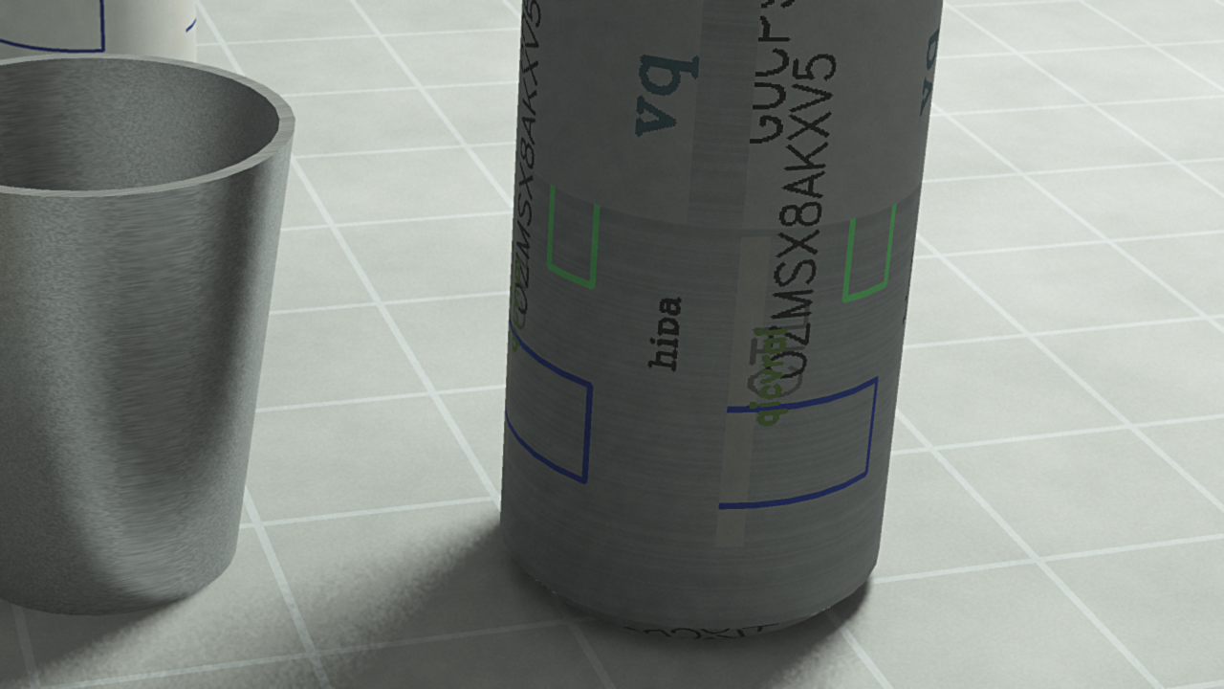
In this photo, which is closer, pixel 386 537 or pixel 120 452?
pixel 120 452

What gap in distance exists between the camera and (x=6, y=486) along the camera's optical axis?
1.536 ft

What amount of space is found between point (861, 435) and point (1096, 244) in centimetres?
22.9

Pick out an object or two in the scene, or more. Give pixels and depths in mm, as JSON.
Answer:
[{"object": "cup", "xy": [130, 322], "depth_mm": 449}]

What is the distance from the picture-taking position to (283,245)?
25.66 inches

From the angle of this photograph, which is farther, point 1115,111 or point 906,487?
point 1115,111

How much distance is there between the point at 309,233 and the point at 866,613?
0.736ft

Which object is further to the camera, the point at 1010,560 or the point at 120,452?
the point at 1010,560

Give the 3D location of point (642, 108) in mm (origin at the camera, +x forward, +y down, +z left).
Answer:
(438, -41, -5)

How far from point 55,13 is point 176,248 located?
0.186 m

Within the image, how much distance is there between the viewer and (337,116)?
743mm

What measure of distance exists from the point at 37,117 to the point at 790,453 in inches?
6.54

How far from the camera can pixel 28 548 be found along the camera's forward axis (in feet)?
1.557

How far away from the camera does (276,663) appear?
47.0 centimetres

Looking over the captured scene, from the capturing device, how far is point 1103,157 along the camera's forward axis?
748mm

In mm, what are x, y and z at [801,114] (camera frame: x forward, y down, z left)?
(436, -40, -33)

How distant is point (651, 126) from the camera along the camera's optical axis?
43.8cm

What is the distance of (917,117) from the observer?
0.457m
